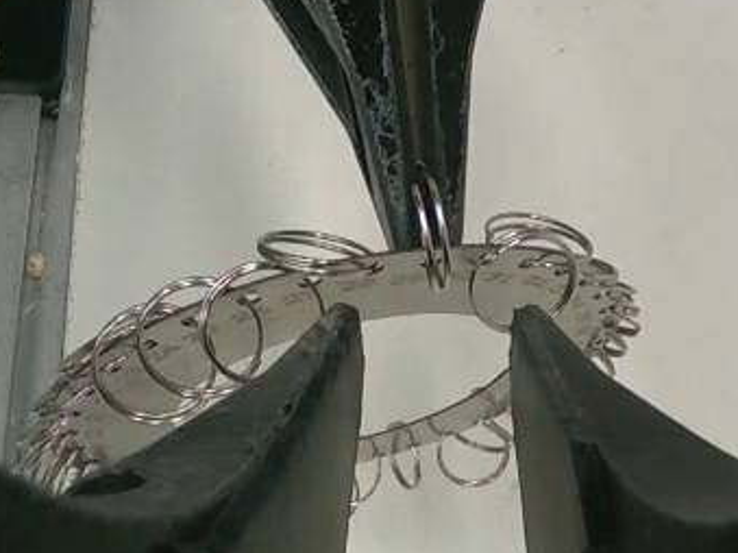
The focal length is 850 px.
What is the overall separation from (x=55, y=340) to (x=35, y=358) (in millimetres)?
10

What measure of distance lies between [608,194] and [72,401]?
1.169 feet

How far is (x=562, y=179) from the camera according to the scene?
461 millimetres

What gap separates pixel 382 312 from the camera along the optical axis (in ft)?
0.54

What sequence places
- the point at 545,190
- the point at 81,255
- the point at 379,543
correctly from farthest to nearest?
1. the point at 545,190
2. the point at 81,255
3. the point at 379,543

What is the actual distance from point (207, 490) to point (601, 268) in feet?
0.39

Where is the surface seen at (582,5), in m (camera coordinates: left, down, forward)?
(-0.140, -0.177, 0.534)

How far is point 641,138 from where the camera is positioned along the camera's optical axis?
0.49 metres

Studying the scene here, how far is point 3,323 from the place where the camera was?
366 millimetres

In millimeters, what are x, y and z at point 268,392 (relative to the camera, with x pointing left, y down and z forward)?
(12, 14, 104)

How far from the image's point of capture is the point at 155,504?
7.0 centimetres

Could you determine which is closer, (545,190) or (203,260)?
(203,260)

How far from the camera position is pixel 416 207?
151 millimetres

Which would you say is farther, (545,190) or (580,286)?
(545,190)

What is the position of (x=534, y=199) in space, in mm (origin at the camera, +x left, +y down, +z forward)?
(-90, -42, 451)

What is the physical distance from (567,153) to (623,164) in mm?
35

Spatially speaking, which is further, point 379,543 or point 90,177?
point 90,177

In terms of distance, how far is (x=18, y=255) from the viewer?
0.38 m

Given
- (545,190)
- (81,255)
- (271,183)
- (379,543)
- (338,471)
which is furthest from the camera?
(545,190)

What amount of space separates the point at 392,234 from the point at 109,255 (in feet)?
0.85

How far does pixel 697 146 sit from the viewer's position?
0.50m

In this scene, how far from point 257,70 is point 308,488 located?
0.39m

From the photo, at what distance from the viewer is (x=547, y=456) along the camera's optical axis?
0.320 feet
